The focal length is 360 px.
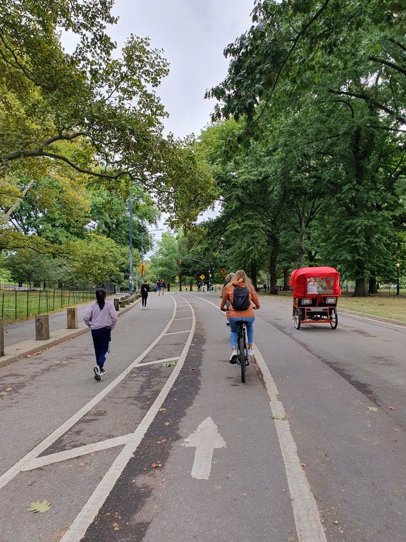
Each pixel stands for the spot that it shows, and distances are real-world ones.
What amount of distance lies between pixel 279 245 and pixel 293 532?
3955 cm

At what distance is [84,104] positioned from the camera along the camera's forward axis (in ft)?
37.4

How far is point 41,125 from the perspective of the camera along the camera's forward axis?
13492 millimetres

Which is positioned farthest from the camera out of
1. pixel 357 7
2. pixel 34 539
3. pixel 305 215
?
pixel 305 215

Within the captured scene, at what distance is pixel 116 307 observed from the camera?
21969 millimetres

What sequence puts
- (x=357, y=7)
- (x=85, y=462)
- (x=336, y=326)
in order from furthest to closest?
(x=336, y=326), (x=357, y=7), (x=85, y=462)

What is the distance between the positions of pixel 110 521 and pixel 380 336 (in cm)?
1103

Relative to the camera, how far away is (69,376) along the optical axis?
23.7 ft

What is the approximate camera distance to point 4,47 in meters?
13.6

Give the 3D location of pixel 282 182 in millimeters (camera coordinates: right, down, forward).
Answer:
(6696, -7517, 30812)

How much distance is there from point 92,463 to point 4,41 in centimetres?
1281

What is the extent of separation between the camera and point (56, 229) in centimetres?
4131

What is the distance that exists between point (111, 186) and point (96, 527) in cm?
1545

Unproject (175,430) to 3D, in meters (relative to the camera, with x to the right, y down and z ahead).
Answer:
(-0.33, 1.91, 4.36)

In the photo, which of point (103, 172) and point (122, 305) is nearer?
point (103, 172)

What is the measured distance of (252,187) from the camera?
121 feet

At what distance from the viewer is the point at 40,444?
4051 millimetres

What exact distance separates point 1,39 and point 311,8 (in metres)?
10.3

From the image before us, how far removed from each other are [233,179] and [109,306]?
1212 inches

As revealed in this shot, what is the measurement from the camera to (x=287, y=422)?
15.0 ft

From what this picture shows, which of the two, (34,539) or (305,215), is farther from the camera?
(305,215)

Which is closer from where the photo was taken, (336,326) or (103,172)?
(336,326)

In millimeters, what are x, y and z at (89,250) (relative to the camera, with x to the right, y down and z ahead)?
(-6012, -1060, 19281)
